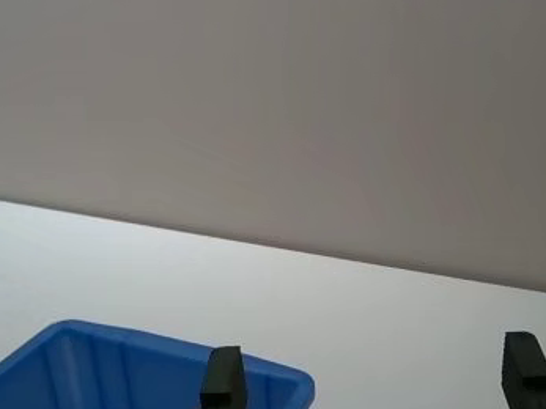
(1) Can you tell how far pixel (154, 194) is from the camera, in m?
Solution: 0.696 m
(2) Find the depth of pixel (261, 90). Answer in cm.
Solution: 59.5 cm
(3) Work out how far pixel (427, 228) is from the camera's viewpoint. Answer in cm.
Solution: 57.8 cm
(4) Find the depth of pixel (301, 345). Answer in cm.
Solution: 49.8 cm
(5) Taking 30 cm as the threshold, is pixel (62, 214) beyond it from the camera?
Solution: Yes
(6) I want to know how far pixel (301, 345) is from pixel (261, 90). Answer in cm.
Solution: 24.4 cm
